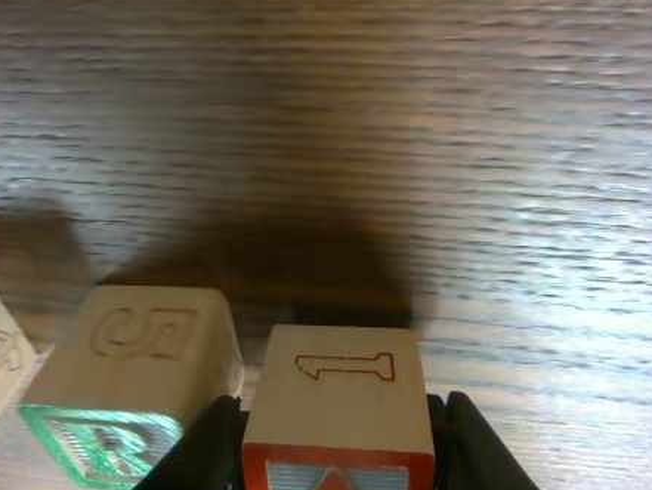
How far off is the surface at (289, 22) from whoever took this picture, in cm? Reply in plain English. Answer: The surface at (289, 22) sits 6.7 cm from the camera.
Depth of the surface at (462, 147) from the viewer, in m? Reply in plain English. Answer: From the lens, the surface at (462, 147) is about 0.076 m away.
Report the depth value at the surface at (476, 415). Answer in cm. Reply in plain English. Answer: The z-distance from the camera to the surface at (476, 415) is 8.0 cm.
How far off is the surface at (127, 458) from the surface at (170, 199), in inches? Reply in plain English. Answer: The distance separating the surface at (170, 199) and the surface at (127, 458) is roughly 1.9 in.
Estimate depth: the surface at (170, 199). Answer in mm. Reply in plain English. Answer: The camera sees the surface at (170, 199) at a depth of 87 mm.
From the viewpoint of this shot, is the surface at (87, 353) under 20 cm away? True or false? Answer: true
